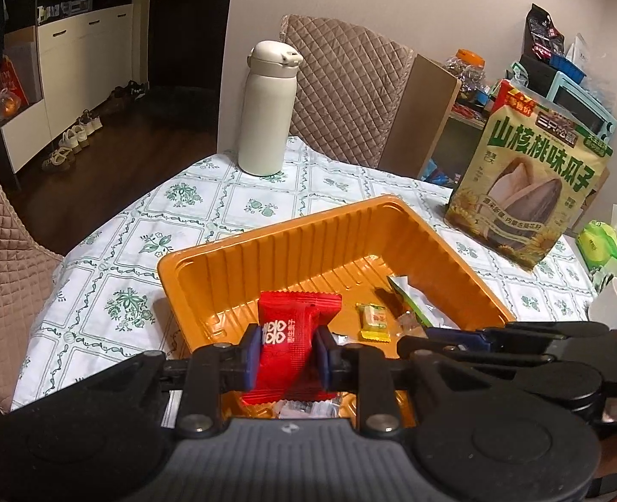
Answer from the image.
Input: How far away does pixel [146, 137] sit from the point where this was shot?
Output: Approx. 1822 millimeters
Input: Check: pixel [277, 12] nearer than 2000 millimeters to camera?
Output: Yes
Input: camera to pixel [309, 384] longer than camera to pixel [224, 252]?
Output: No
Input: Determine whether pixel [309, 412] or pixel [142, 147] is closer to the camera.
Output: Pixel [309, 412]
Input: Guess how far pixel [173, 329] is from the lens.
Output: Approx. 255 millimeters
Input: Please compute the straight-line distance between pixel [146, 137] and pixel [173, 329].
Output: Approx. 2007 millimeters
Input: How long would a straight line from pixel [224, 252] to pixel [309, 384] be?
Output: Approx. 148 millimeters
